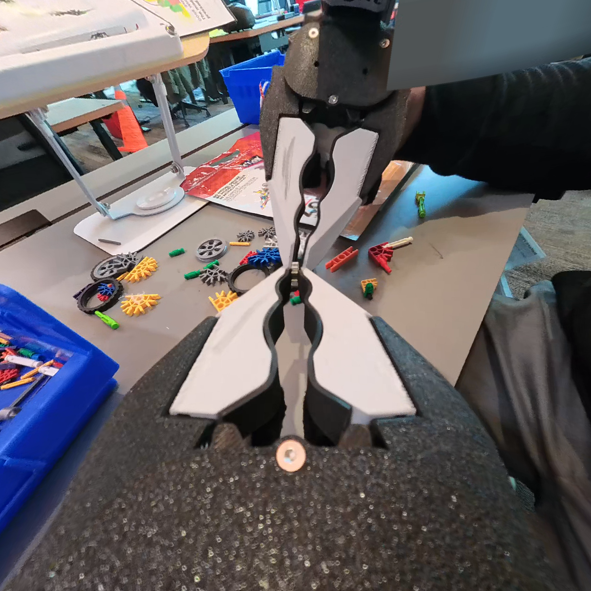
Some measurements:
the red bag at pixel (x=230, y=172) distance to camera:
42 cm
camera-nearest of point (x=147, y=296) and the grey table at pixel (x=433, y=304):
the grey table at pixel (x=433, y=304)
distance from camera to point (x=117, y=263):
29 cm
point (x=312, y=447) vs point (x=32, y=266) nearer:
point (x=312, y=447)
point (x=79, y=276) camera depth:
31 cm
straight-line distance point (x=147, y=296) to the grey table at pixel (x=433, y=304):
27 cm
